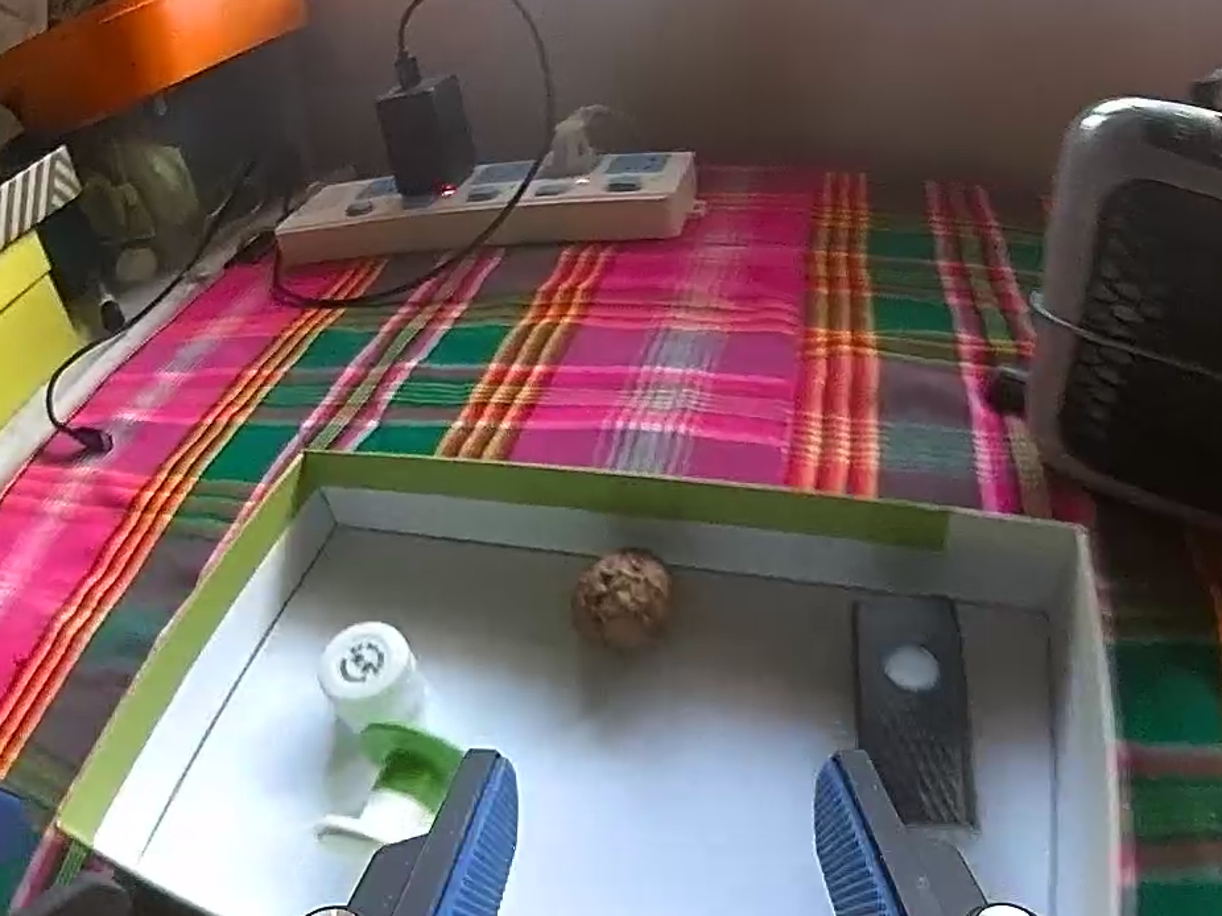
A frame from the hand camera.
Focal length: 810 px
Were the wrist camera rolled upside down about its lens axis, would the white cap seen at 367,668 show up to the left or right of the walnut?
right

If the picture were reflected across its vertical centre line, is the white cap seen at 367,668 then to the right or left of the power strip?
right

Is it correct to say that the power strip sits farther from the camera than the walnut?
yes

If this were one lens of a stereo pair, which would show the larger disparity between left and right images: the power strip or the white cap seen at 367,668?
the white cap

